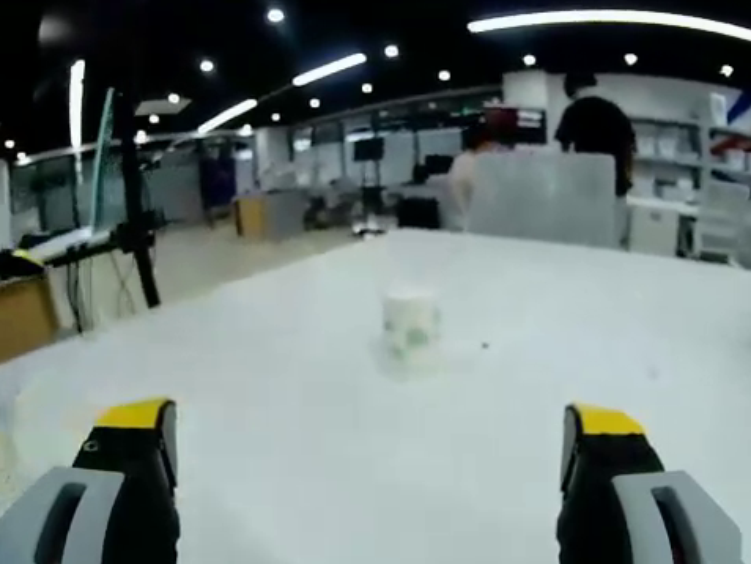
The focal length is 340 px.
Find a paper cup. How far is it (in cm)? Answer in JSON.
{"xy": [410, 311], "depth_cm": 29.5}
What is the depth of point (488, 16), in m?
2.852
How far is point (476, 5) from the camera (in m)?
2.736
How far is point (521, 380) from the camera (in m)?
0.281
